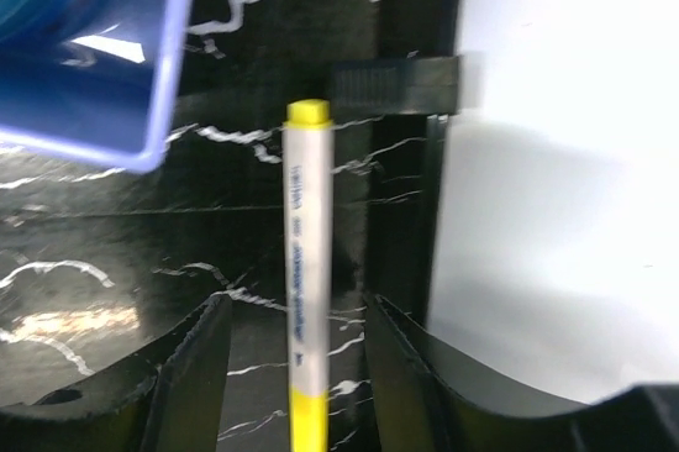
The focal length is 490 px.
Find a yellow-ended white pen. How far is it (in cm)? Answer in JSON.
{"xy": [309, 147], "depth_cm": 12.9}
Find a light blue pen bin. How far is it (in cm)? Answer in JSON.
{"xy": [42, 46], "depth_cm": 11.5}
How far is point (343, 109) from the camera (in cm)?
11.9
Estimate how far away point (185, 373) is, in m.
0.10
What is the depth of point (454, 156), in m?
0.12
